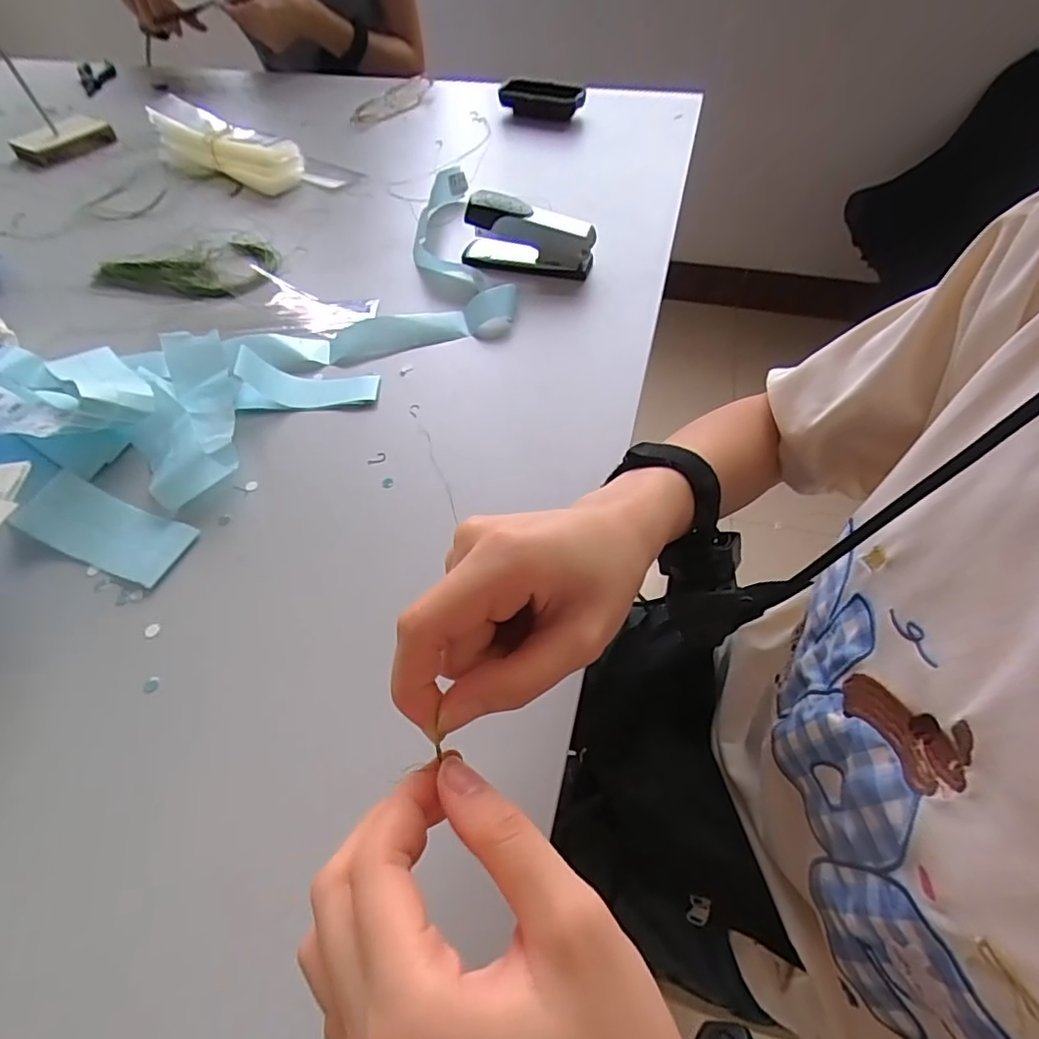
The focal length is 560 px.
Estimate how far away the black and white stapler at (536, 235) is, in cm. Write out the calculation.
Opposite edges: (463, 220), (596, 235)
Actual size ≈ 12.2 cm
Apparent size = √((596 - 463)² + (235 - 220)²) = 134 px
Depth = focal length · actual size / apparent size = 560 · 12.2 / 134 = 51.0 cm
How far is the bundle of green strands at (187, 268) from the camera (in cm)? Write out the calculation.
Opposite edges: (96, 285), (278, 252)
Actual size ≈ 18.0 cm
Apparent size = √((278 - 96)² + (285 - 252)²) = 185 px
Depth = focal length · actual size / apparent size = 560 · 18.0 / 185 = 54.5 cm
